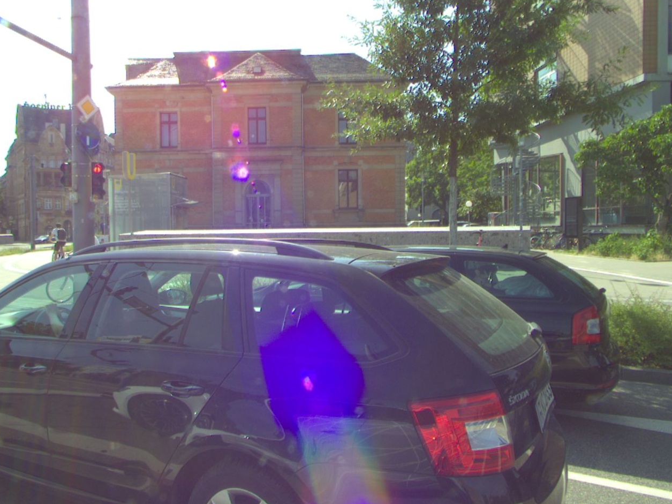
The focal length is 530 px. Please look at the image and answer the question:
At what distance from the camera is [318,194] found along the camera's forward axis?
3612cm

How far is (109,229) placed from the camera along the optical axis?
26201mm

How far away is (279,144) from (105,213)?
14851 millimetres

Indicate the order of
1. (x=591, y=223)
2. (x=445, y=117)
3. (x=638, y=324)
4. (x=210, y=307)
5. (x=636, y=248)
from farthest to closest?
1. (x=591, y=223)
2. (x=636, y=248)
3. (x=445, y=117)
4. (x=638, y=324)
5. (x=210, y=307)

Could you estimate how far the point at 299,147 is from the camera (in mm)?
35038

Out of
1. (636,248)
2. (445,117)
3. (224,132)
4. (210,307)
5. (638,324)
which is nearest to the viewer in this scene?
(210,307)

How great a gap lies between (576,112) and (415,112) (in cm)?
190

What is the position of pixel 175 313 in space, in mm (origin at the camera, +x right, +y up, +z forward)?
(-1292, -473, 4112)

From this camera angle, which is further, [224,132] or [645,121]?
[224,132]

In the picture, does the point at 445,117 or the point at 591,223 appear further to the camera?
the point at 591,223

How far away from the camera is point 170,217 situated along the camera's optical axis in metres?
26.2

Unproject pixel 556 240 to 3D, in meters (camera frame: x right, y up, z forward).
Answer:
(11.41, 0.58, 29.46)

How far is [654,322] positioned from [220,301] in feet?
17.7

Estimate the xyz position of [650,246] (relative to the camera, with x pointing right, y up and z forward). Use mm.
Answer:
(12742, 250, 23477)

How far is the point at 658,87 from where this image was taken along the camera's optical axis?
6387mm

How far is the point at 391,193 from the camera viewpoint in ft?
120

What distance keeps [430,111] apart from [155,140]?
31.5 metres

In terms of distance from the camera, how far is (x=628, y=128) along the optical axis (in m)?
6.50

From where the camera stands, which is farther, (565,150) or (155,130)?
(155,130)

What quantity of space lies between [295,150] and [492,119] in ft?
95.3

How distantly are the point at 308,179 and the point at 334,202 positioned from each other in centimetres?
238

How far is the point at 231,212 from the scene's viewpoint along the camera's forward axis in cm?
3488

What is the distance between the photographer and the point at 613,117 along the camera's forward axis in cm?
653
